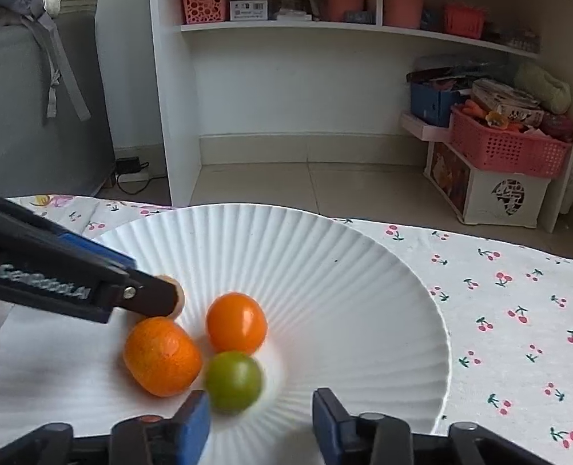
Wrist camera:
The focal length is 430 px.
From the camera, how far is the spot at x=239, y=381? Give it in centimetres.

16.7

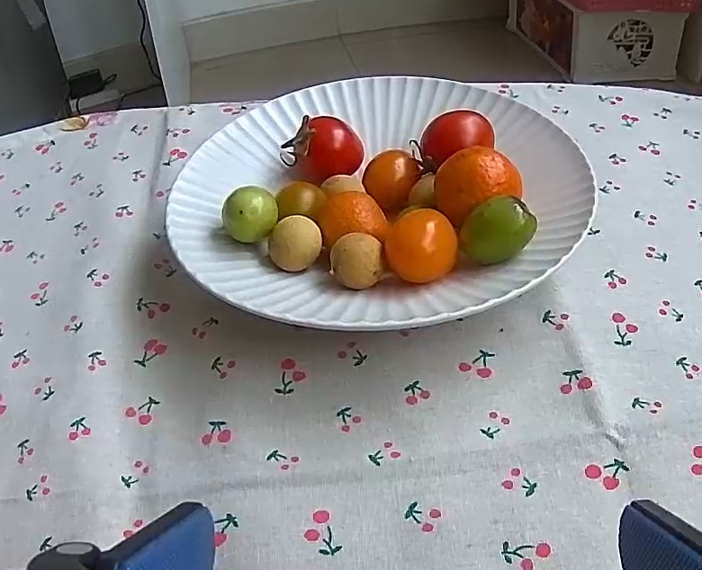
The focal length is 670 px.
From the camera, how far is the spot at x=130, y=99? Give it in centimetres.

126.3

